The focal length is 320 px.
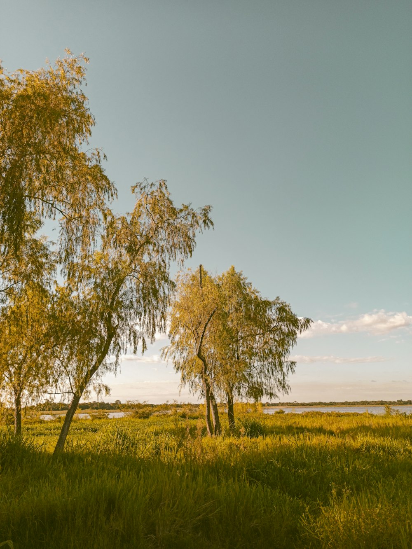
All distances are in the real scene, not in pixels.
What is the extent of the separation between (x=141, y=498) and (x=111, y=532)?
61 centimetres

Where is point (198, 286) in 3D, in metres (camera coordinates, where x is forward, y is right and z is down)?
(15.87, -0.35, 0.61)

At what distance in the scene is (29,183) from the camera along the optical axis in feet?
26.7

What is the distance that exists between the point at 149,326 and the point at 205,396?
19.5 ft

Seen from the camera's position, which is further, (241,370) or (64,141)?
(241,370)

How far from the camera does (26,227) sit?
8945 mm

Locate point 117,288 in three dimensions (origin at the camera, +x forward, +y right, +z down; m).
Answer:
(10.57, -2.90, 0.44)

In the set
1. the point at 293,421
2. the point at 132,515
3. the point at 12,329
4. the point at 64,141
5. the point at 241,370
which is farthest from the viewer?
the point at 293,421

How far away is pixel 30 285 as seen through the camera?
10.1 m

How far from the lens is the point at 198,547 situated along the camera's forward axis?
11.0 feet

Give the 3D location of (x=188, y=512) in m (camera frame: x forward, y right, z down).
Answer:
(3.83, -0.21, 2.81)

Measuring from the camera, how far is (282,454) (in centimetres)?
702

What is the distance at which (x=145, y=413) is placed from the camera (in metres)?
31.8

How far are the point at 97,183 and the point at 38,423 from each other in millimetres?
24917

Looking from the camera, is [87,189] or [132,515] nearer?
[132,515]

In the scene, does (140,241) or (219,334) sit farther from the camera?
(219,334)

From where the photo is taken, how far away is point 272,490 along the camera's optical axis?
5133 mm

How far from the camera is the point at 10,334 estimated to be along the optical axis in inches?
442

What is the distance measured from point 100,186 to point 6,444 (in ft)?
23.7

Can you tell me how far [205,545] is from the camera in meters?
3.42

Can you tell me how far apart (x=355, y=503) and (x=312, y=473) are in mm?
1986

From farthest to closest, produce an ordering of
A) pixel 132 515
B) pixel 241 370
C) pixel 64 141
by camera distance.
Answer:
pixel 241 370
pixel 64 141
pixel 132 515

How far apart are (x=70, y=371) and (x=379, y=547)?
30.0 ft
